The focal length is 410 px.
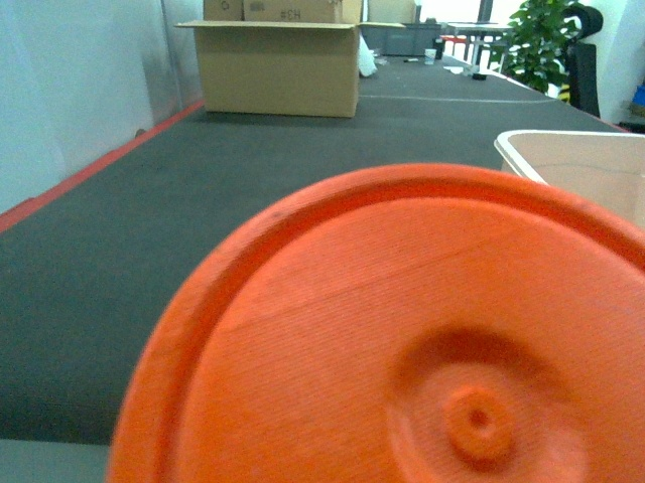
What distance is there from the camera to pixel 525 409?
6.6 cm

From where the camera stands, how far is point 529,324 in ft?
0.229

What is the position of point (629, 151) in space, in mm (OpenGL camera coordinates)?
(383, 128, -519)

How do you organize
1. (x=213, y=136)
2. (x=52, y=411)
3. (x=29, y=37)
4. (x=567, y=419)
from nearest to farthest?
1. (x=567, y=419)
2. (x=52, y=411)
3. (x=29, y=37)
4. (x=213, y=136)

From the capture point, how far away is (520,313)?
0.070m

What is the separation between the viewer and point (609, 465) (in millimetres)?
61

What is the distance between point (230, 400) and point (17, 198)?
807 millimetres

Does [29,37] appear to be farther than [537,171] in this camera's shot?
Yes

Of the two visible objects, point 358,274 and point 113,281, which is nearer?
point 358,274

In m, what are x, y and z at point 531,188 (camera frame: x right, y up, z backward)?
(0.040, 0.013, -0.082)

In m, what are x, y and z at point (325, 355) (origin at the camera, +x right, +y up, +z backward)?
(-0.001, -0.018, -0.068)

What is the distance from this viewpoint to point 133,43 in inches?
39.70

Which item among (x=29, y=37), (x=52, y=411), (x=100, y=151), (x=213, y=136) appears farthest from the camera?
(x=213, y=136)

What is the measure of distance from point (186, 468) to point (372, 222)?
5.2 centimetres

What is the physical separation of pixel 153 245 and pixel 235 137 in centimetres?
53.7

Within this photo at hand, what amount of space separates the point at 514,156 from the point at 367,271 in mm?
424

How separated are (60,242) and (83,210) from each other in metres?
0.101

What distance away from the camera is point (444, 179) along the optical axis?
0.084 m

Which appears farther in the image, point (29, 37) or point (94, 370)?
point (29, 37)

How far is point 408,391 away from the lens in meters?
0.068

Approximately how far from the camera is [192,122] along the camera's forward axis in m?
1.151

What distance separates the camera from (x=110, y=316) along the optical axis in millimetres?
434
